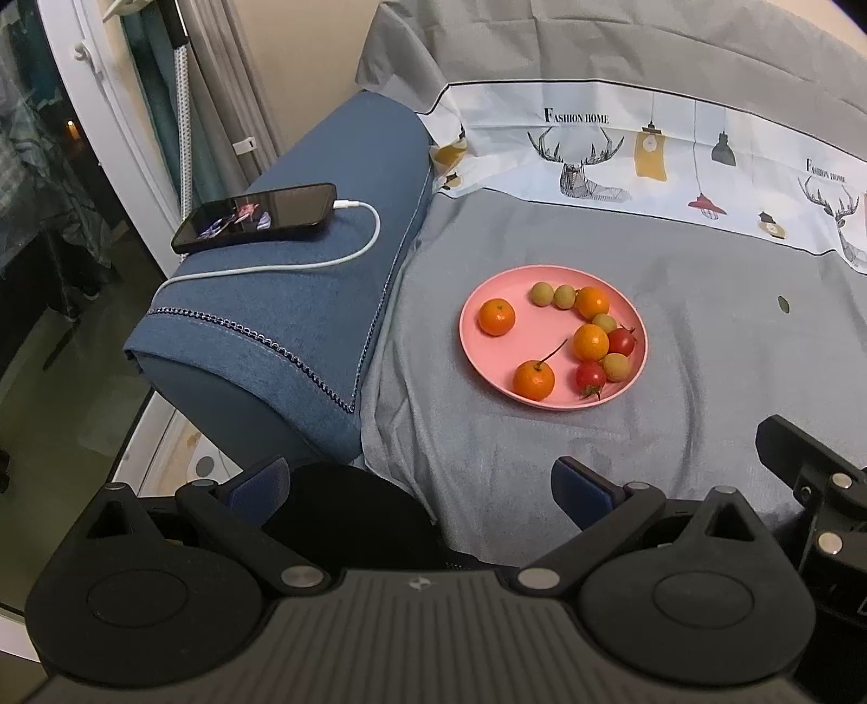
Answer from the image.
- If the camera pans left, does the phone leave the frame later or earlier than whatever is at the centre right now?
- later
- From the camera's view, is it untrue that the phone is not to the right of the orange at x=495, y=314?
- no
